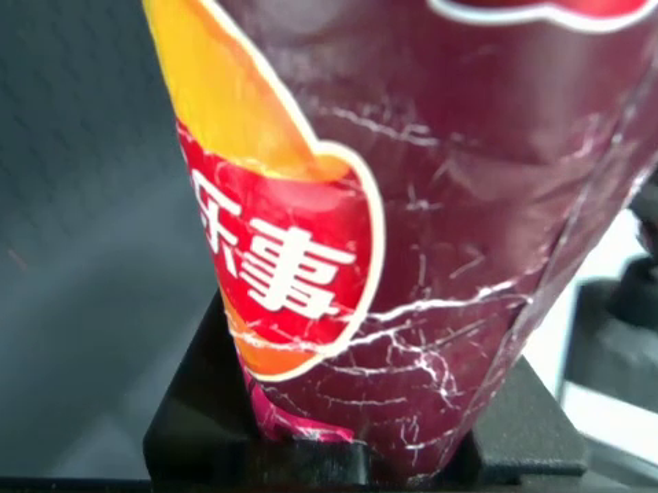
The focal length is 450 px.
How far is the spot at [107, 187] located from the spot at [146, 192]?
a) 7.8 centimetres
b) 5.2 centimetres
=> b)
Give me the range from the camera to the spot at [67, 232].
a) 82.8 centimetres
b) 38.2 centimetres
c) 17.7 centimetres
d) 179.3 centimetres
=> b)
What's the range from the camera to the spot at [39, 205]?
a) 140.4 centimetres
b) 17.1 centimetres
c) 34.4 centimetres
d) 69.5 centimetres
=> c)
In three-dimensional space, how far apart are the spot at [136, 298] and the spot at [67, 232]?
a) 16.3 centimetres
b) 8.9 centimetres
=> b)
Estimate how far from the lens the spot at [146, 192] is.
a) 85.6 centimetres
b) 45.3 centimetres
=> b)
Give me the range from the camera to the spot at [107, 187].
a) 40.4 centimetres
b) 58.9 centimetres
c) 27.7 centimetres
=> a)
